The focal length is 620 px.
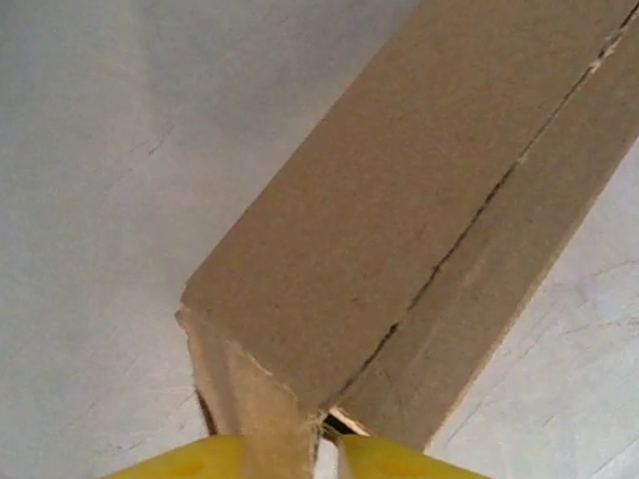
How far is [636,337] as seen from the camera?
1.016 feet

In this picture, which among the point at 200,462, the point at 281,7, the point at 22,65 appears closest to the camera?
the point at 200,462

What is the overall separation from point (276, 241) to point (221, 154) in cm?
15.0

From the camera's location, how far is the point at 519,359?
0.29 m

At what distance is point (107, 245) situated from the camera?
0.23 meters

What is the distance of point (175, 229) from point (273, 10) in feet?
0.32

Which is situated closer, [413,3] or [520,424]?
[413,3]

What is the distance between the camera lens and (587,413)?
0.995 ft

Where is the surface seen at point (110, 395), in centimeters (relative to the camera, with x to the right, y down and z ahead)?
(-8.1, 6.0, 23.7)

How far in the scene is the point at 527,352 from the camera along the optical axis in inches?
11.49

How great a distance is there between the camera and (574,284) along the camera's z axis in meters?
0.30

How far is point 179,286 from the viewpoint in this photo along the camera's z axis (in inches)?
9.59

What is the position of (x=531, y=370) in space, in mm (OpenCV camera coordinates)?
(98, 60, 293)

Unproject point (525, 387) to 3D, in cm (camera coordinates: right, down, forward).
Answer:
(9.5, 6.8, 29.3)

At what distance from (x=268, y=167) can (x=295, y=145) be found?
15 mm

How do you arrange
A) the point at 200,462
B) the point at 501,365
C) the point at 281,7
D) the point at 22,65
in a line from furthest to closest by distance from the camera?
the point at 501,365
the point at 281,7
the point at 22,65
the point at 200,462

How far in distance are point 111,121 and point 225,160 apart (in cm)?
4.6

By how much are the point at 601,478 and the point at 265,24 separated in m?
0.26

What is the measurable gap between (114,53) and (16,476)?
16.4 centimetres

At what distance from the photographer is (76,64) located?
228 mm

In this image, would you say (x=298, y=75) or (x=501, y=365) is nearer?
(x=298, y=75)

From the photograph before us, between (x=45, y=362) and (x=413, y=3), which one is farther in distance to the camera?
(x=413, y=3)

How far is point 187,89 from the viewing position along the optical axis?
241mm
